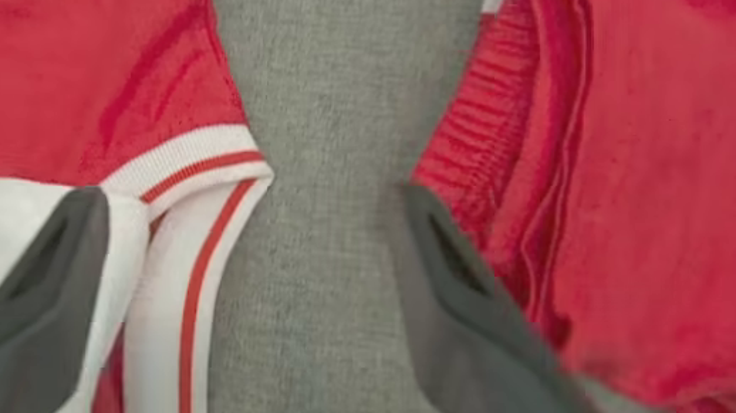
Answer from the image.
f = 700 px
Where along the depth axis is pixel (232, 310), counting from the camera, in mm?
194 millimeters.

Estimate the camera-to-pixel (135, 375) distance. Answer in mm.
183 millimeters.

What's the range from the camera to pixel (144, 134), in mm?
192 millimeters.

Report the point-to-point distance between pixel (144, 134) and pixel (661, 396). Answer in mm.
145 millimeters.

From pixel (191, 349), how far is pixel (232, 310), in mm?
17 millimeters.

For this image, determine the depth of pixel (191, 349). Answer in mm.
183 millimeters.

